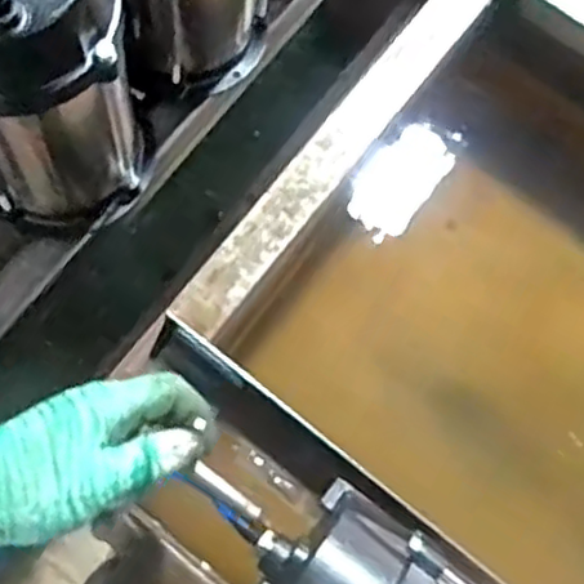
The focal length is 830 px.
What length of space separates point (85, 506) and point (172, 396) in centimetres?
7.7

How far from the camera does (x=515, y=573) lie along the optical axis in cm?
81.3

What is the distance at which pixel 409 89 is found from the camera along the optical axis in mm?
688

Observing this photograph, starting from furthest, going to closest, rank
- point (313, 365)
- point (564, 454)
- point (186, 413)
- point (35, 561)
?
point (35, 561) → point (313, 365) → point (564, 454) → point (186, 413)

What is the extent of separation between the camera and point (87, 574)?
50.28 inches

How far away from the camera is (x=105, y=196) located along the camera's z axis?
616mm

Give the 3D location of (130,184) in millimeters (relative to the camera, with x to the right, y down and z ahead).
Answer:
(-122, -81, 617)

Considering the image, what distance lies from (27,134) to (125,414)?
21.3 centimetres

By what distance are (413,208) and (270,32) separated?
264mm

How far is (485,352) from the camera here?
2.824 feet

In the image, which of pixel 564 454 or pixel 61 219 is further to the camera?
pixel 564 454

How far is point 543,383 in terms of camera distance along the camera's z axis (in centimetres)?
83.3

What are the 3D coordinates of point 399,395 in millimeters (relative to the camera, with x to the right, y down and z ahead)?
(111, 106, 888)

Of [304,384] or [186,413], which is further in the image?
[304,384]

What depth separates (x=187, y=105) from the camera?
0.661 meters

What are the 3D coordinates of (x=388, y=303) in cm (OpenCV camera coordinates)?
(10.1, 1.1, 89.0)

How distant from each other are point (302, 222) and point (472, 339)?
0.966 ft

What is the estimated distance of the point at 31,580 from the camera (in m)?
1.279

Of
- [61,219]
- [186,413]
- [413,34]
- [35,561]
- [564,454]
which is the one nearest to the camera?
[186,413]

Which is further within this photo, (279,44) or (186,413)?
(279,44)

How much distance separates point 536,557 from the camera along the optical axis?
2.661ft

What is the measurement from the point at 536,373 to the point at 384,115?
1.033ft

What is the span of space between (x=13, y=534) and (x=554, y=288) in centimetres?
57.9
